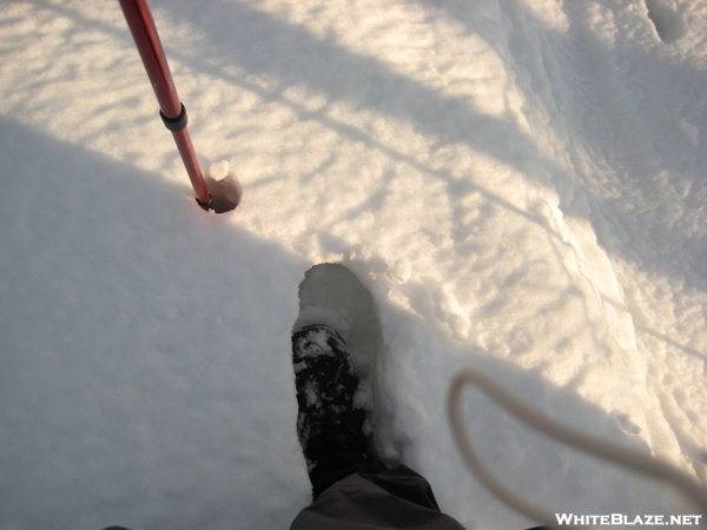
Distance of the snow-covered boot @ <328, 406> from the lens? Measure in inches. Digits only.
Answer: 26.1
